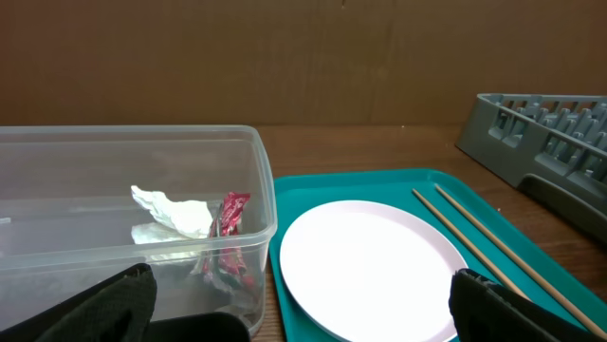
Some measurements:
forward gap from fingertips along the approach axis to the white plate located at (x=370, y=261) = 174 mm
L/R of the white plate w.r.t. gripper = right
